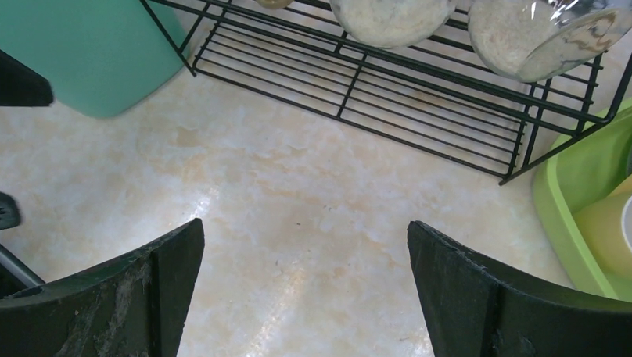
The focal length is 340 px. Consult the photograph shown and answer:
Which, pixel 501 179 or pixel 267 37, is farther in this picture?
pixel 267 37

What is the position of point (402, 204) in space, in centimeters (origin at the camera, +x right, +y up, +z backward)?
(10.3, -3.1, -40.1)

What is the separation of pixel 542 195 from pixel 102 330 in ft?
1.268

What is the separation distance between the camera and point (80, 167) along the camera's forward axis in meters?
0.443

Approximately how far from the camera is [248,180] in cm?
42.2

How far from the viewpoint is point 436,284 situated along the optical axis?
11.5 centimetres

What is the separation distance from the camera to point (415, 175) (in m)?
0.410

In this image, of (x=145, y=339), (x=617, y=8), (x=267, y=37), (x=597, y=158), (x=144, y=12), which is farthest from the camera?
(x=267, y=37)

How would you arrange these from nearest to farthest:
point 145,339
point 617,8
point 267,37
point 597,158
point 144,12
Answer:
point 145,339, point 617,8, point 144,12, point 597,158, point 267,37

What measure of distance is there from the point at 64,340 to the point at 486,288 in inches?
3.64

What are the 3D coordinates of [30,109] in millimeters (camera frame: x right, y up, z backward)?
(-404, 98, -472)

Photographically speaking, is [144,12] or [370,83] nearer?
[144,12]

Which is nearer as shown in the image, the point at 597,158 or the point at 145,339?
the point at 145,339

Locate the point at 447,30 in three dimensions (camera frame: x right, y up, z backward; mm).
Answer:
(180, 201, -459)

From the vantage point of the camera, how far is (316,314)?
37.4cm

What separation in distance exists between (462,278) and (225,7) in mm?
320

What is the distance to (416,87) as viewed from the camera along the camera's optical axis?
1.443 feet

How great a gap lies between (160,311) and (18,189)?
1.583 feet

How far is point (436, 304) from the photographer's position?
0.115 metres

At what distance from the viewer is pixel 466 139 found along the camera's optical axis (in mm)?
416

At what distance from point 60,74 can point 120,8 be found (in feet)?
0.318

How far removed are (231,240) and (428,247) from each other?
1.042 ft

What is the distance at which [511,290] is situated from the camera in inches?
2.99
